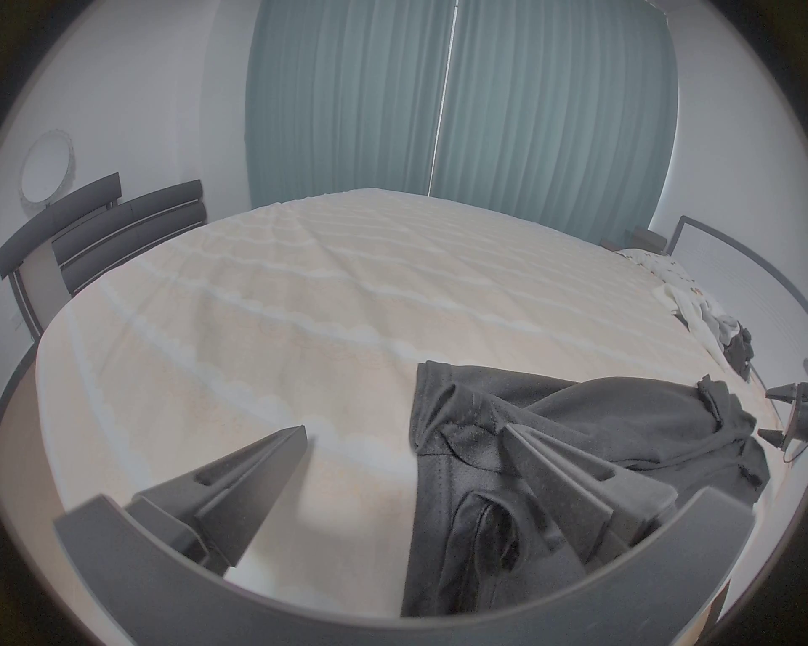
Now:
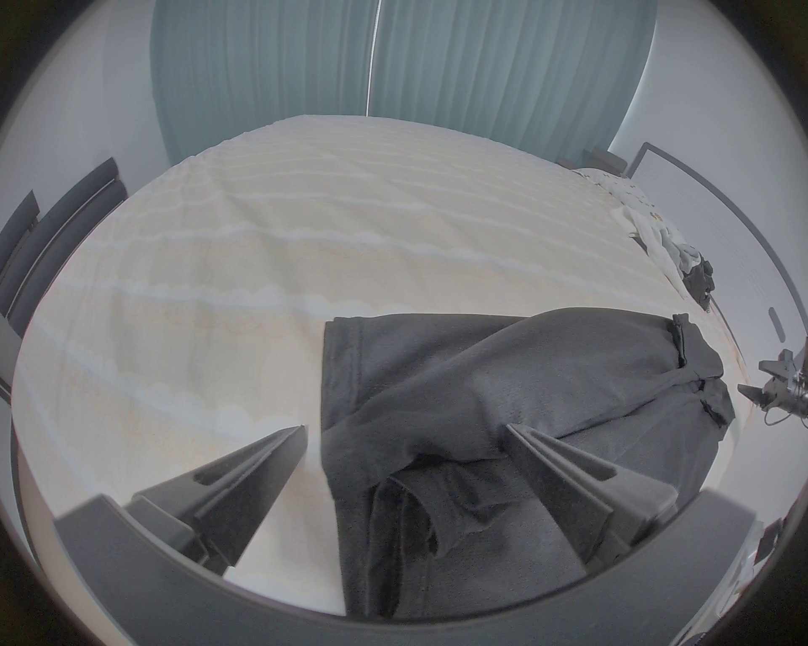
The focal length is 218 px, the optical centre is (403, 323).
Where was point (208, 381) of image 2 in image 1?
[297, 392]
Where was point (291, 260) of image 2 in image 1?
[382, 310]
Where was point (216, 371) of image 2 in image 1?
[307, 385]
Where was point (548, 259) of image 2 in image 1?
[597, 335]
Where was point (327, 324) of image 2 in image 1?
[419, 365]
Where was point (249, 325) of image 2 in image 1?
[343, 354]
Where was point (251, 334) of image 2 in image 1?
[345, 361]
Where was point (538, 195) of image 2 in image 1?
[584, 277]
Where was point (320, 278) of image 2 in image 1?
[407, 328]
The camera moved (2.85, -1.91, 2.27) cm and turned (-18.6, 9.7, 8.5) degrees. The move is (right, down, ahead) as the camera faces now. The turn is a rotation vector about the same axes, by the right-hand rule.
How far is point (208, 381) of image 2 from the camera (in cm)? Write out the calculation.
Same point in image 1: (297, 392)
Lens distortion: too large to triangulate
Depth ≈ 9.3 cm
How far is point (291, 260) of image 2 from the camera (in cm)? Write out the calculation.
Same point in image 1: (382, 310)
Lens distortion: too large to triangulate
Depth ≈ 15.1 cm
